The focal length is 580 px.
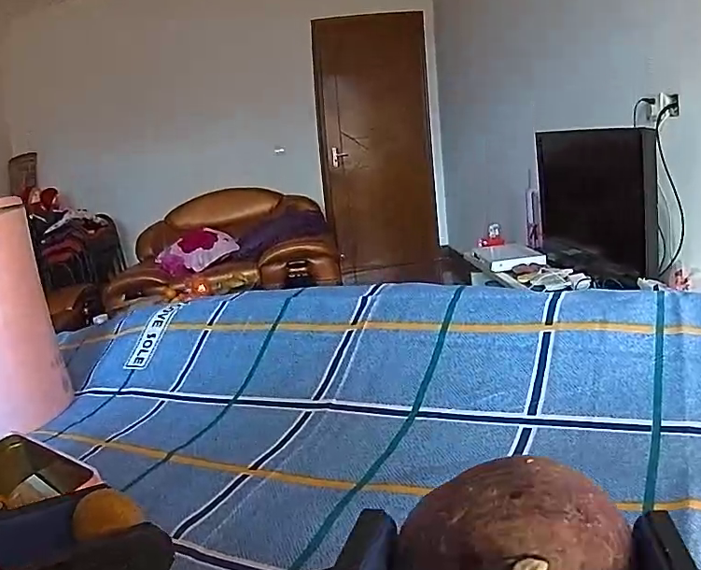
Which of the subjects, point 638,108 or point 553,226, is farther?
point 553,226

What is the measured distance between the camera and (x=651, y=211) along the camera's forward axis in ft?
4.607

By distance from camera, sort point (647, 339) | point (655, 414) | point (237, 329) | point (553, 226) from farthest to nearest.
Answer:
point (553, 226), point (237, 329), point (647, 339), point (655, 414)

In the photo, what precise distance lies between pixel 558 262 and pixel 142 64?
3577mm

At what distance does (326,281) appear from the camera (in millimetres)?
3512

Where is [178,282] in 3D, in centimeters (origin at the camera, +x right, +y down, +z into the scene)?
(-105.9, -4.1, 341.4)

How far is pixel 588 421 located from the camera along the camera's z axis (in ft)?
1.041

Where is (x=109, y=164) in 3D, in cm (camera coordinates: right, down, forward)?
(-191.9, -96.5, 415.6)

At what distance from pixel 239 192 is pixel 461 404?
3.872 metres

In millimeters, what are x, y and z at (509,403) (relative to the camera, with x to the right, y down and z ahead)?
(100, 75, 349)

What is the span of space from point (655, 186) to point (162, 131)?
3707 millimetres

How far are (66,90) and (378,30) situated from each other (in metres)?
2.504

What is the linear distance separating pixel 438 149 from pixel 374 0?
1342 millimetres

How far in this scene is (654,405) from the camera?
0.308m

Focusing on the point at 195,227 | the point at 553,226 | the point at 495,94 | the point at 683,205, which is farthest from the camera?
the point at 195,227

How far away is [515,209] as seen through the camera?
2.947 meters

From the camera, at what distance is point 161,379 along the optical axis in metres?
0.506

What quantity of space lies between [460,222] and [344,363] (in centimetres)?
385.1

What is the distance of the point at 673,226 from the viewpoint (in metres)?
1.498

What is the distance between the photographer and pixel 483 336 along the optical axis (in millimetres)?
399

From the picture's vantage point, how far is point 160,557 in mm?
149

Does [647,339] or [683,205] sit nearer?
[647,339]

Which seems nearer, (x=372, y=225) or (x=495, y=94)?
(x=495, y=94)
